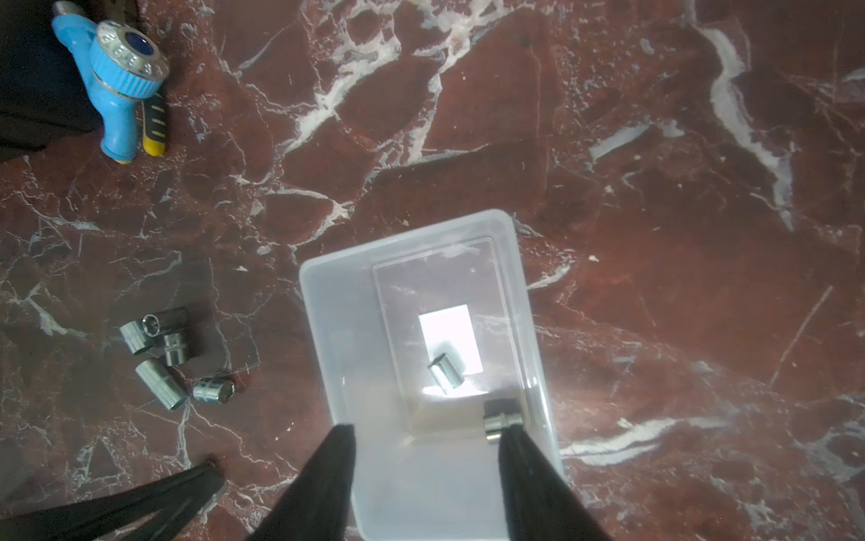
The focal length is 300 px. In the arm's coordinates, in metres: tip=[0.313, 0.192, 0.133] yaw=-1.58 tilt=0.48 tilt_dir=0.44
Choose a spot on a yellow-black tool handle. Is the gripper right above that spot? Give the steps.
Yellow-black tool handle: at (154, 126)
Going straight down, the gripper lands at: (464, 338)
Error right in the picture ≈ -0.250 m
Error up in the picture ≈ 0.150 m
Picture right, in the arm's axes = (cos(yaw), sin(yaw)) = (cos(-1.58), sin(-1.58)) = (-0.009, -1.000)
Picture up, in the arm's axes = (-sin(yaw), cos(yaw)) = (1.000, -0.009)
Move = error right × picture right + error up × picture up = -0.250 × (-0.009, -1.000) + 0.150 × (1.000, -0.009) = (0.152, 0.249) m
New position = tip + move = (0.313, 0.192) + (0.152, 0.249) = (0.465, 0.441) m
Distance to move = √(0.152² + 0.249²) = 0.292 m
Lined up (within 0.02 m)? 0.292 ≥ 0.02, so no
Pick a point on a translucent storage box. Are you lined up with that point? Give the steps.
Translucent storage box: at (328, 337)
Going straight down, the gripper lands at: (464, 338)
Error right in the picture ≈ -0.067 m
Error up in the picture ≈ 0.012 m
Picture right, in the arm's axes = (cos(yaw), sin(yaw)) = (cos(-1.58), sin(-1.58)) = (-0.009, -1.000)
Picture up, in the arm's axes = (-sin(yaw), cos(yaw)) = (1.000, -0.009)
Move = error right × picture right + error up × picture up = -0.067 × (-0.009, -1.000) + 0.012 × (1.000, -0.009) = (0.013, 0.067) m
New position = tip + move = (0.313, 0.192) + (0.013, 0.067) = (0.326, 0.259) m
Distance to move = √(0.013² + 0.067²) = 0.068 m
Lined up (within 0.02 m)? 0.068 ≥ 0.02, so no
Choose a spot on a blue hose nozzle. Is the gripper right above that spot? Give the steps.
Blue hose nozzle: at (126, 79)
Going straight down, the gripper lands at: (464, 338)
Error right in the picture ≈ -0.233 m
Error up in the picture ≈ 0.167 m
Picture right, in the arm's axes = (cos(yaw), sin(yaw)) = (cos(-1.58), sin(-1.58)) = (-0.009, -1.000)
Picture up, in the arm's axes = (-sin(yaw), cos(yaw)) = (1.000, -0.009)
Move = error right × picture right + error up × picture up = -0.233 × (-0.009, -1.000) + 0.167 × (1.000, -0.009) = (0.169, 0.231) m
New position = tip + move = (0.313, 0.192) + (0.169, 0.231) = (0.482, 0.423) m
Distance to move = √(0.169² + 0.231²) = 0.286 m
Lined up (within 0.02 m)? 0.286 ≥ 0.02, so no
